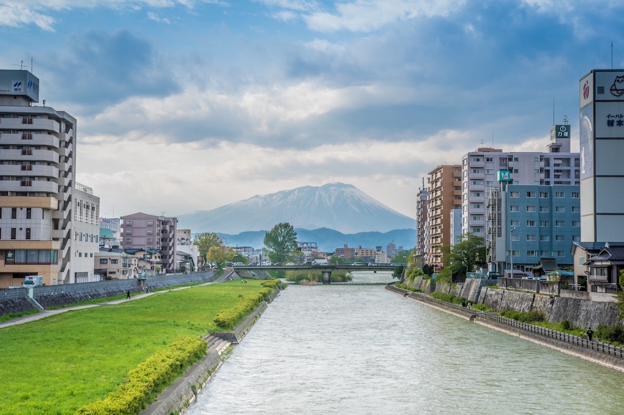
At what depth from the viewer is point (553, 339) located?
48.1 meters

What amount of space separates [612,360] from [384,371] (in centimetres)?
1382

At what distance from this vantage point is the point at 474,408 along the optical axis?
30.0 meters

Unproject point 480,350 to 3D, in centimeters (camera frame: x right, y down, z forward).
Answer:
(1278, 1088, 4750)

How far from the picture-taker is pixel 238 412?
1127 inches

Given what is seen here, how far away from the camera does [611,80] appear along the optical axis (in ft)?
205

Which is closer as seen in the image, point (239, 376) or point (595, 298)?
point (239, 376)

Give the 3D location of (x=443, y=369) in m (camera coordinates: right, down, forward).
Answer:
(8.48, 10.40, 40.28)

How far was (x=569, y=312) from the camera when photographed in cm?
5116

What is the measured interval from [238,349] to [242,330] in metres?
8.15

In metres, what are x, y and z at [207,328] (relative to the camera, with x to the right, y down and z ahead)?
(-8.52, 9.87, 51.09)

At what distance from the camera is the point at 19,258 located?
77938 millimetres

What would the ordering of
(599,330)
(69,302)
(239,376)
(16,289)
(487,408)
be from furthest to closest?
(69,302)
(16,289)
(599,330)
(239,376)
(487,408)

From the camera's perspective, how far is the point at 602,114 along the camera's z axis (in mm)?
62781

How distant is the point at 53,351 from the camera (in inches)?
1323

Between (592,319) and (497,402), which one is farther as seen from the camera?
(592,319)

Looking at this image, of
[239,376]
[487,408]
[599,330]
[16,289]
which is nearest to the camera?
[487,408]

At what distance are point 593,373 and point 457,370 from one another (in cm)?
792

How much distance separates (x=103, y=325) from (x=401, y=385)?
23.5m

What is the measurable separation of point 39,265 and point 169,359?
54.8 metres

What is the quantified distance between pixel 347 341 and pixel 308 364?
11.9 meters

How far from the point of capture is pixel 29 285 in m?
63.7

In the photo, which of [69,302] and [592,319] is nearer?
[592,319]
